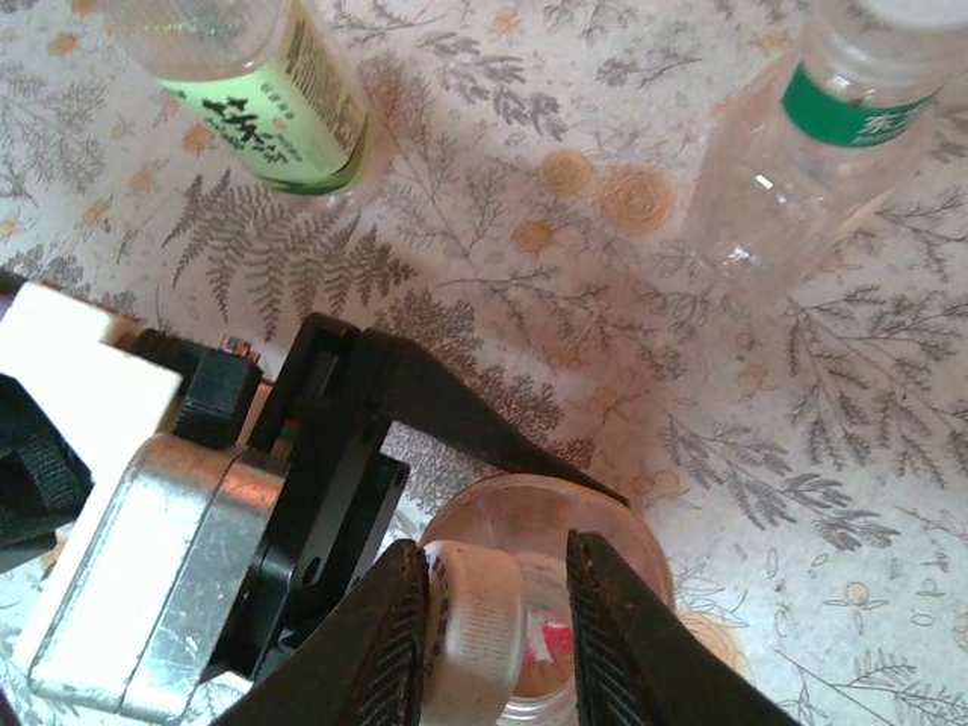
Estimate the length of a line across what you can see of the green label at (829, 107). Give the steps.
Real size ≈ 3.4 cm
Edges: (784, 96), (908, 126)
Apparent size = √((908 − 784)² + (126 − 96)²) = 128 px
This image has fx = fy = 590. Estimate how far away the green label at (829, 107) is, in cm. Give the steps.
Depth = focal length × real size / apparent size = 590 × 3.4 / 128 = 15.7 cm
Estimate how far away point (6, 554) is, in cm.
18.9
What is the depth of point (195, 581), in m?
0.09
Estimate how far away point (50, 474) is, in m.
0.16
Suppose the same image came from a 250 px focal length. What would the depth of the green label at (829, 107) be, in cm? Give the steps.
Depth = focal length × real size / apparent size = 250 × 3.4 / 128 = 6.6 cm
